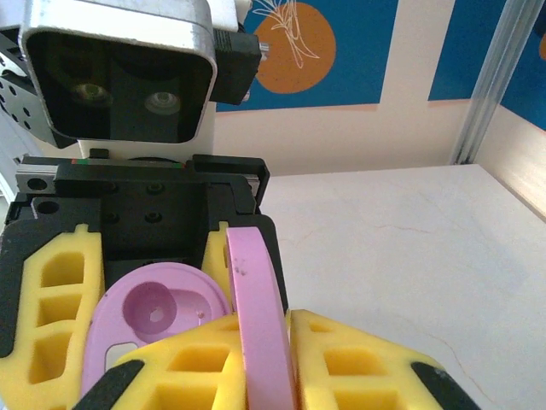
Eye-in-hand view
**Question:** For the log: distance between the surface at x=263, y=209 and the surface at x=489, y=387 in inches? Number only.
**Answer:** 16.4

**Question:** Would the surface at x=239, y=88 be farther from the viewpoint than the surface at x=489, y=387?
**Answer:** no

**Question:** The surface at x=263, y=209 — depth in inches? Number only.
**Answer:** 24.9

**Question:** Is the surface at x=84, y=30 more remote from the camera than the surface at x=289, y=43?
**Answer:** no

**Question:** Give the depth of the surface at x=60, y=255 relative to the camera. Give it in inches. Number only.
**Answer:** 3.9

